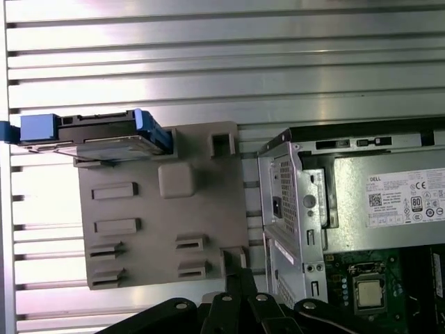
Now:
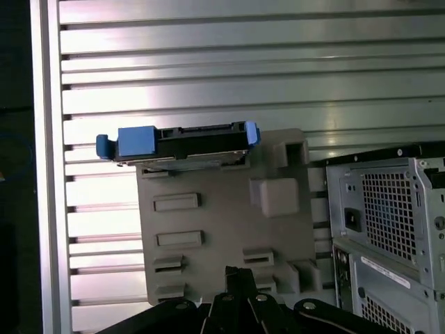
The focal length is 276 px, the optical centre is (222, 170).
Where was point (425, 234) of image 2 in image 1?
[296, 212]
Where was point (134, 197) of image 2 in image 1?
[77, 187]
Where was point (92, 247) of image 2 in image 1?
[37, 234]
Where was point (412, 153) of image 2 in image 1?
[288, 137]
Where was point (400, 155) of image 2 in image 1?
[283, 140]
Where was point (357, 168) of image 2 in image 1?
[277, 157]
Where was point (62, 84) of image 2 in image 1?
[8, 79]
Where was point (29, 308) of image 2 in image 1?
hidden
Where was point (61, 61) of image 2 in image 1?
[8, 58]
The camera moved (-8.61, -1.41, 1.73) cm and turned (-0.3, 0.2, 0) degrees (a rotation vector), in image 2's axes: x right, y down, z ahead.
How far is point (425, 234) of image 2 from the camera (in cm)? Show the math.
In image 1: (296, 212)
Lens distortion: small
Corrected for the turn = (296, 212) rotated by (0.3, -0.2, 0) degrees = (295, 210)
Disparity in x = 295 - 425 = -130 px
Pixels from centre = 295 - 222 = 73 px
Depth = (focal length × move right - pixels from centre × move ahead) / disparity = (276 × (-8.61) - 73 × 1.73) / (-130) = (-2376.36 - 126.29) / (-130) = -2502.65 / (-130) = 19.3 cm
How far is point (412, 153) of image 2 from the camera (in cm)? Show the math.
In image 1: (288, 137)
Lens distortion: small
Corrected for the turn = (288, 137) rotated by (0.3, -0.2, 0) degrees = (287, 136)
Disparity in x = 287 - 412 = -125 px
Pixels from centre = 287 - 222 = 65 px
Depth = (focal length × move right - pixels from centre × move ahead) / disparity = (276 × (-8.61) - 65 × 1.73) / (-125) = (-2376.36 - 112.45) / (-125) = -2488.81 / (-125) = 19.9 cm
